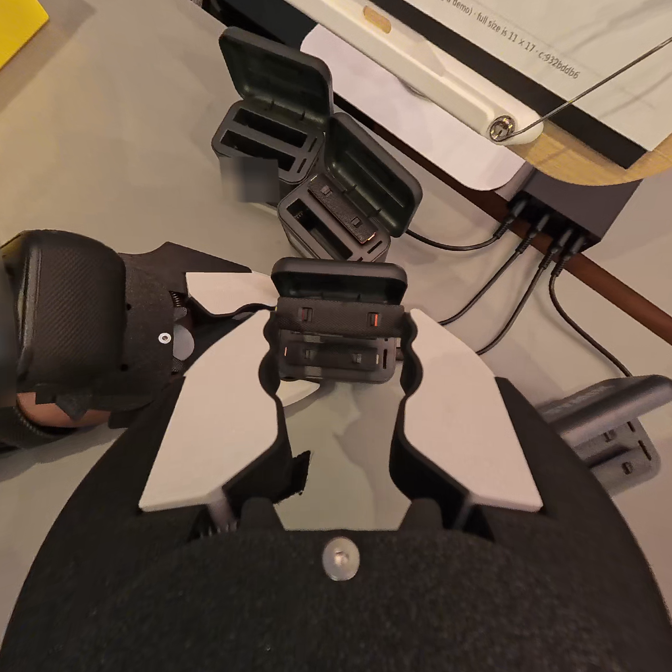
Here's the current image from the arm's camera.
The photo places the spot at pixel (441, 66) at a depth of 16.0 cm.
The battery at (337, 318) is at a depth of 14.1 cm.
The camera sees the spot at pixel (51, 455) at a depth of 25.0 cm.
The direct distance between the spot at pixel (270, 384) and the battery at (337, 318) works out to 5.1 cm.
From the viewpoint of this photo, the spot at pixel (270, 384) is 10.1 cm away.
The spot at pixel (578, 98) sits 13.5 cm from the camera.
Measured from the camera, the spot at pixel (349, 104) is 28.3 cm away.
